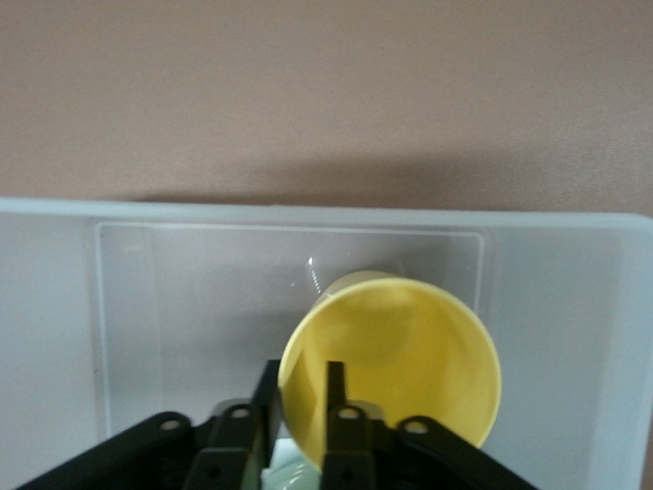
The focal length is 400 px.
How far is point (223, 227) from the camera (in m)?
0.21
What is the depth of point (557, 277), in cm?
21.9
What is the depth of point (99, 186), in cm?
21.0
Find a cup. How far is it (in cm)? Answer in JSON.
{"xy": [408, 357], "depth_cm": 20.3}
